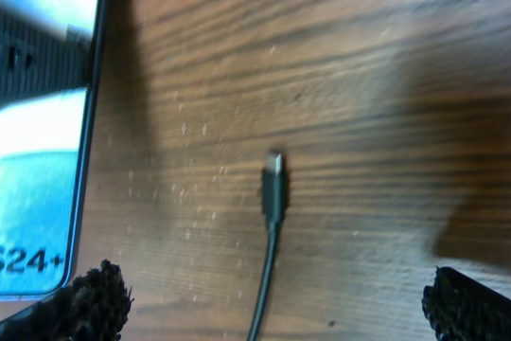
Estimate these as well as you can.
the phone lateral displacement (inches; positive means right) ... -3.8
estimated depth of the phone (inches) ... 4.8
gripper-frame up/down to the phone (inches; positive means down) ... -2.8
